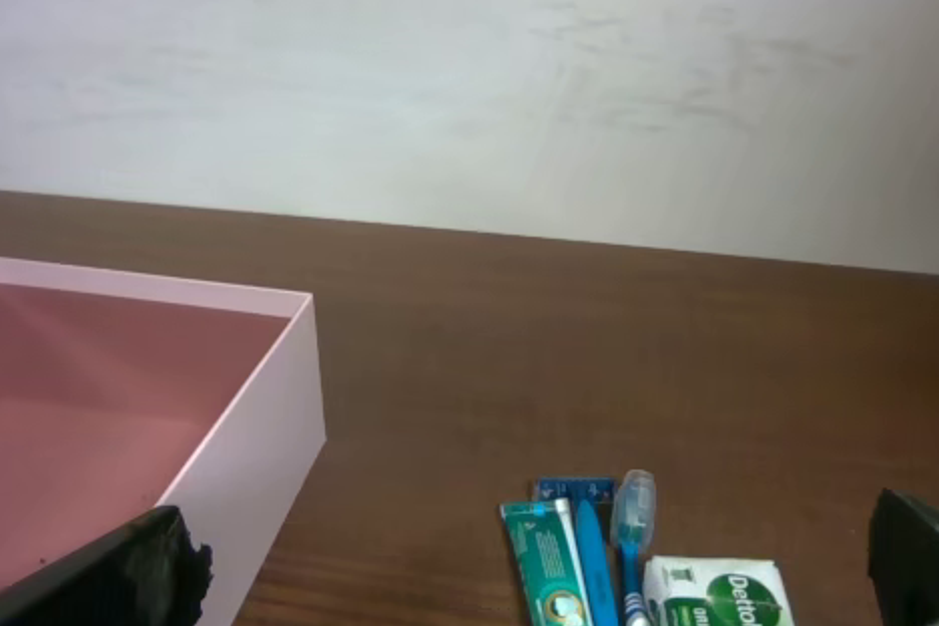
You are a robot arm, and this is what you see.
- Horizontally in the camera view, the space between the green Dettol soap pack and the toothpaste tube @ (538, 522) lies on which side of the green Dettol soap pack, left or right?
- left
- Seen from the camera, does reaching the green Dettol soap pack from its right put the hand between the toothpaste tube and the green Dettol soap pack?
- no
